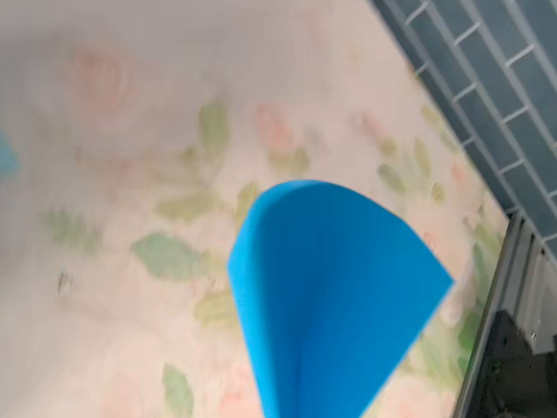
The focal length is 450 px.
In this image, which is closer: the spot at (152, 417) or the spot at (344, 162)?
The spot at (152, 417).
Who's farther from the camera here, the spot at (282, 107) or the spot at (436, 139)?
The spot at (436, 139).
Between the spot at (127, 225) and the spot at (494, 324), how much farther out is the latter? A rough figure will do.
227mm.
What's the camera's distance to the spot at (209, 398)? A rough figure will do.
287mm.
